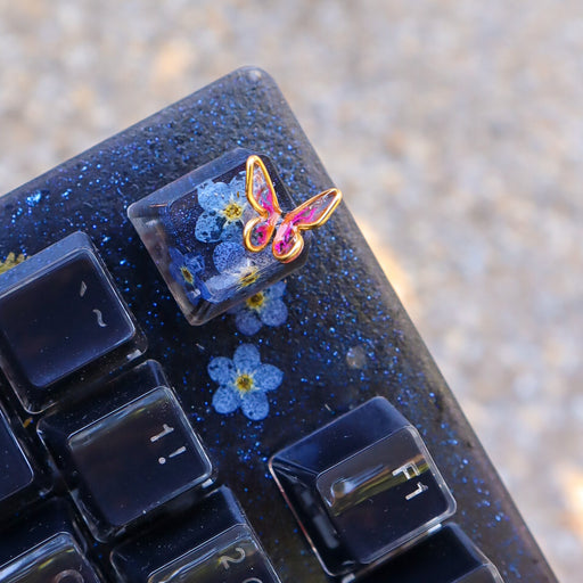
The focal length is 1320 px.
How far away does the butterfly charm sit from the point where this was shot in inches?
Approx. 6.3 in
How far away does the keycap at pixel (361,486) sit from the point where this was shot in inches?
Approx. 6.2 in
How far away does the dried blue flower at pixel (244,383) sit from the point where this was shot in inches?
Approx. 6.7 in
